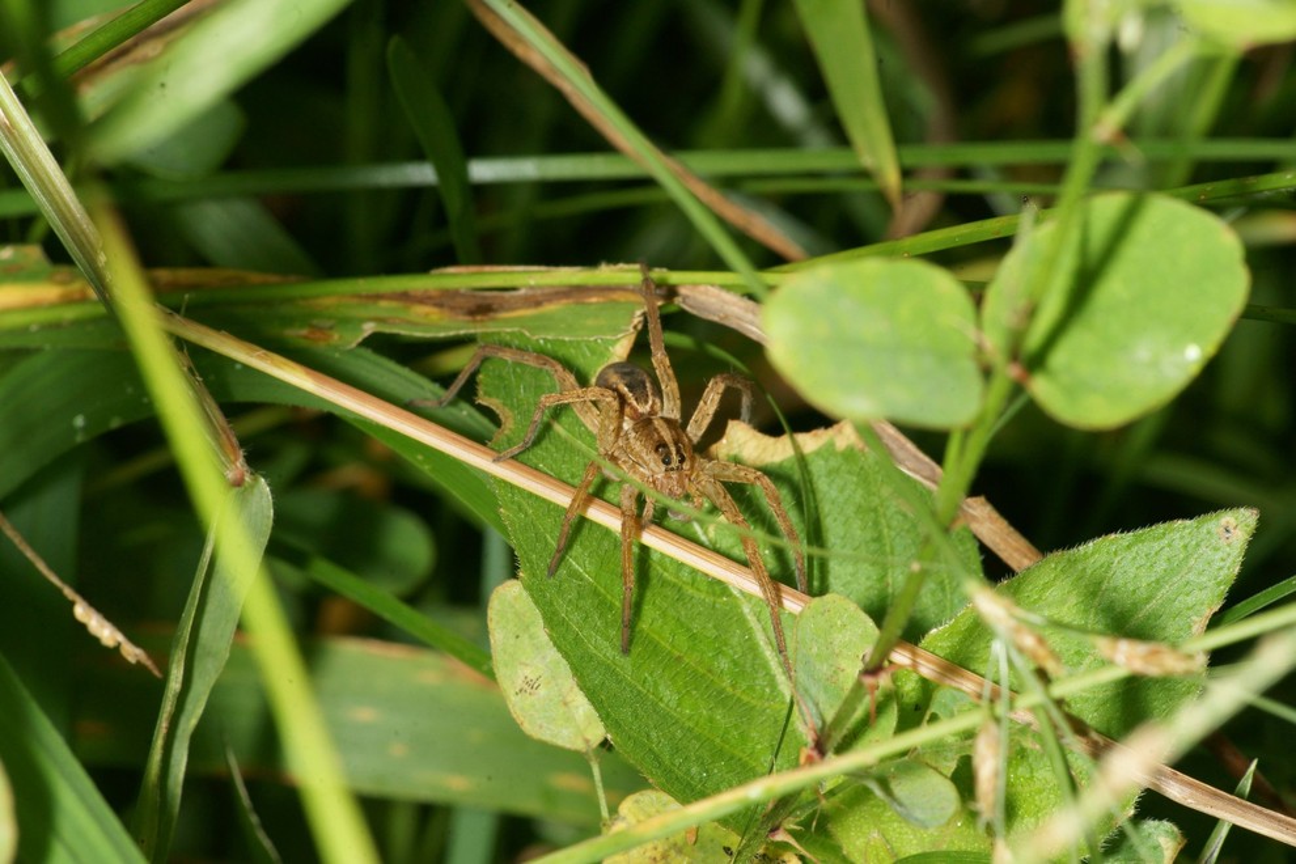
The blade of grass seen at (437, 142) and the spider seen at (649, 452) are 35 mm apart.
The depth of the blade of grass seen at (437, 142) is 137 mm.
